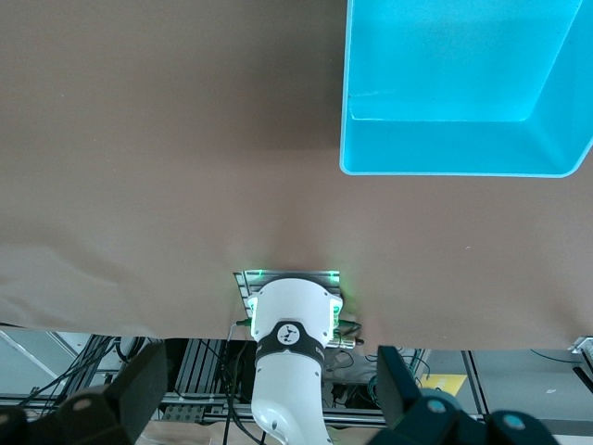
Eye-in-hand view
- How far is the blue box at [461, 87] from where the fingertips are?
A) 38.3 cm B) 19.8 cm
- A
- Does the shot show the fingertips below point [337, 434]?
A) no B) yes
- A
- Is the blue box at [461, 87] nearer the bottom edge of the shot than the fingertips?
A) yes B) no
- B
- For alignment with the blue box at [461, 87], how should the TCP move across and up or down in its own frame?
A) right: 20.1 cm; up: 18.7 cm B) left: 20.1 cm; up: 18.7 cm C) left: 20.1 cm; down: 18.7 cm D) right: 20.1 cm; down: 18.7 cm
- A
